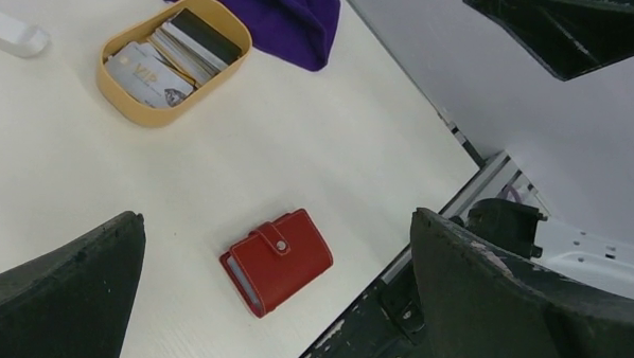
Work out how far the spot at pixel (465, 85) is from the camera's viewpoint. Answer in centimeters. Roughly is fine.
~79 cm.
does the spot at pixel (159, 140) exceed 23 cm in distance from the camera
Yes.
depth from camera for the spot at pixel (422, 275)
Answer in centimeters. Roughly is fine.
~14 cm.
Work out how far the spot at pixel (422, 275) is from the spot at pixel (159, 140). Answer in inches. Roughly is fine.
~16 in.
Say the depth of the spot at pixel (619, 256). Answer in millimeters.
~458 mm.
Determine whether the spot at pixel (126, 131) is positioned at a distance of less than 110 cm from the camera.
Yes.
